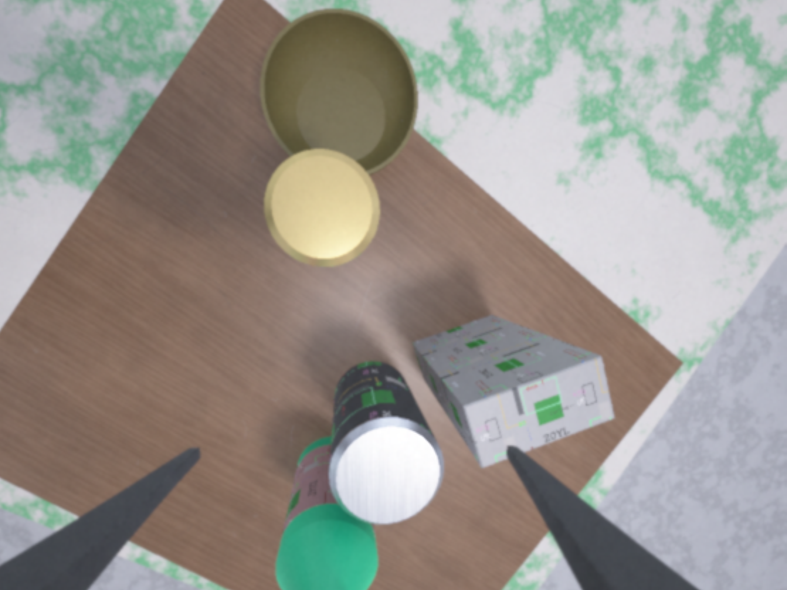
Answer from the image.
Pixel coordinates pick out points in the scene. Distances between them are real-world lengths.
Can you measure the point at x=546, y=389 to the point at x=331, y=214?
14 centimeters.
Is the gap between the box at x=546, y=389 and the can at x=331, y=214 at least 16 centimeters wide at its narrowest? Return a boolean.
False
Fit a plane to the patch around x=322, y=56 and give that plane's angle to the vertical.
43 deg.
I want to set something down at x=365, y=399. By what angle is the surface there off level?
90 deg.
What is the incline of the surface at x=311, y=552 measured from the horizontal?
59 deg.
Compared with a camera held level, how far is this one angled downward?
80 deg.
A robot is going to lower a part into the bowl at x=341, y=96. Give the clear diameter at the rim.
10 centimeters.
